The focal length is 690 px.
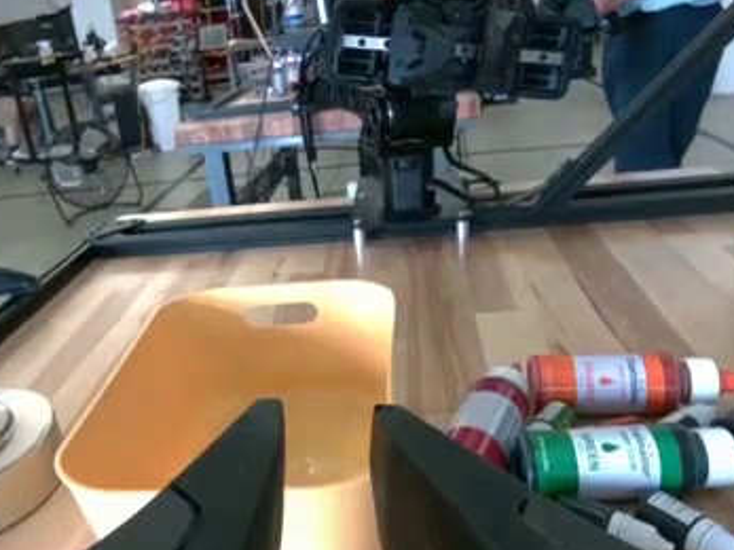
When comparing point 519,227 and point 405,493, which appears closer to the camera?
point 405,493

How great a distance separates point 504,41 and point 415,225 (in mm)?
256

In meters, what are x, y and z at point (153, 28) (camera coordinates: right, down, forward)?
(-1.374, -1.577, 4.342)

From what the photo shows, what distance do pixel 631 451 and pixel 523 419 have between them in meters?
0.061

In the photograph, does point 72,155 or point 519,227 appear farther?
point 72,155

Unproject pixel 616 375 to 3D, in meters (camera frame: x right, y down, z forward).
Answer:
(0.140, 0.058, 0.406)

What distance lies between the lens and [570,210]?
2.559 ft

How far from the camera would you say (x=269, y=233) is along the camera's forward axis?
2.617 ft

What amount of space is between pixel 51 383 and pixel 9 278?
0.199m

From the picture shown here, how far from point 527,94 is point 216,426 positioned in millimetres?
364

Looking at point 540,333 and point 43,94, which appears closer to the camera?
point 540,333

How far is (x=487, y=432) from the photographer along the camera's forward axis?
35.4cm

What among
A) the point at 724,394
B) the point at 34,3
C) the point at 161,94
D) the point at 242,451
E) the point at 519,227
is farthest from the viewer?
the point at 161,94

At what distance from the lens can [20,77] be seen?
415.6cm

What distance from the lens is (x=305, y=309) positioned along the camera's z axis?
1.486ft

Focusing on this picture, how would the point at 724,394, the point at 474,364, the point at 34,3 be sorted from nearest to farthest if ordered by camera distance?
the point at 34,3 < the point at 724,394 < the point at 474,364

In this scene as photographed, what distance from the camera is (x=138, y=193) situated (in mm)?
3744

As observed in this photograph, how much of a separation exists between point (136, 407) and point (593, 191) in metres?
0.633

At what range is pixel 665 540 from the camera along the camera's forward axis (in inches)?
12.33

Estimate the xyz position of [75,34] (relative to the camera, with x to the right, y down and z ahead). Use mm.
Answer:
(-1890, -1556, 4315)

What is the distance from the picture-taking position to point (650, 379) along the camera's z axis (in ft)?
1.326

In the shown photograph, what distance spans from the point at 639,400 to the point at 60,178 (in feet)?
14.517

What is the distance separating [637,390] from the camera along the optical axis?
403 mm
